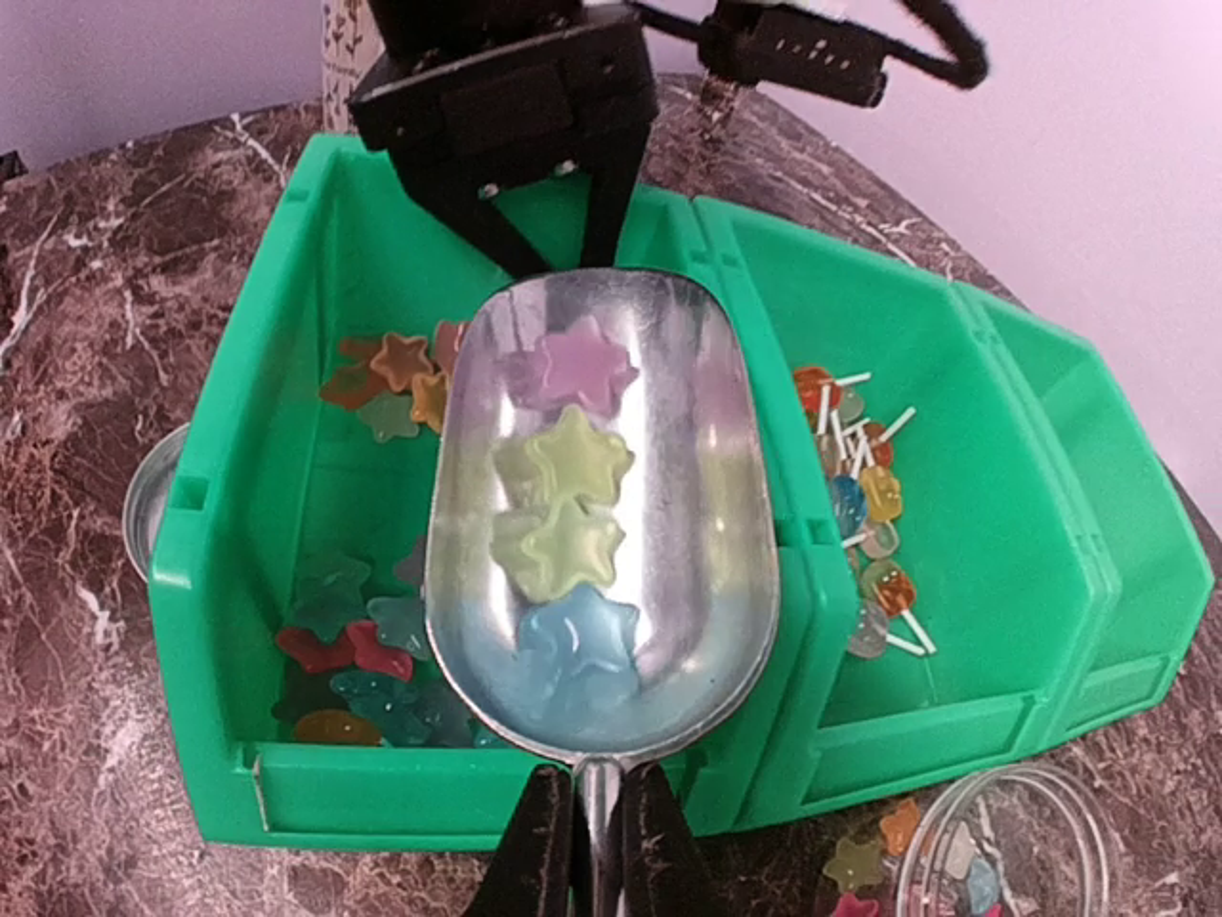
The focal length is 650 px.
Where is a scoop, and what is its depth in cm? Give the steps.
Pixel: (694, 511)
Edges: (426, 593), (778, 593)
Apparent size = 778 - 426 = 352 px
Actual size: about 5.7 cm
Distance = focal length * actual size / apparent size = 650 * 5.7 / 352 = 10.5 cm
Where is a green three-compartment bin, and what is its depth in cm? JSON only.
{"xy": [1054, 558], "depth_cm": 17.1}
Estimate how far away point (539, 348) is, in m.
0.123
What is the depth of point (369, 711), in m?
0.147
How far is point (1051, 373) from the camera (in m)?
0.270
